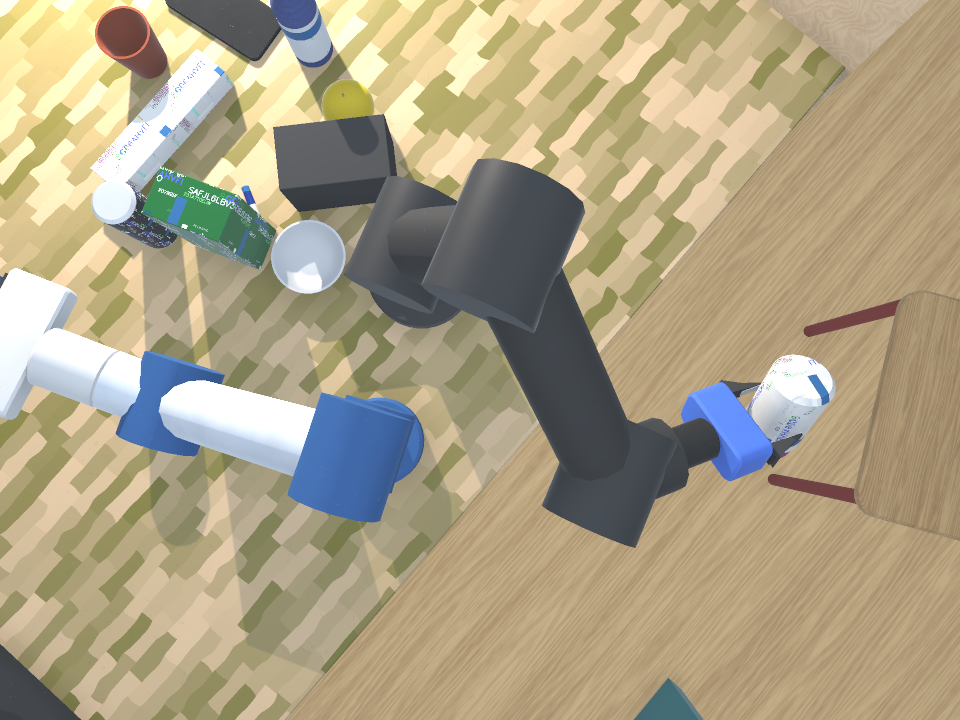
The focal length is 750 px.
With the can at pixel (127, 215) as zero, what's the depth of point (442, 703)? Answer in mm. Digits only. 923
From the camera, how far is point (679, 446)? Answer in mm. Digits only. 770
Camera-to-bowl at pixel (308, 256) range? Answer in mm. Digits only. 1004
how far is the box at pixel (164, 122) from point (679, 446) in real life
Answer in mm. Digits only. 767
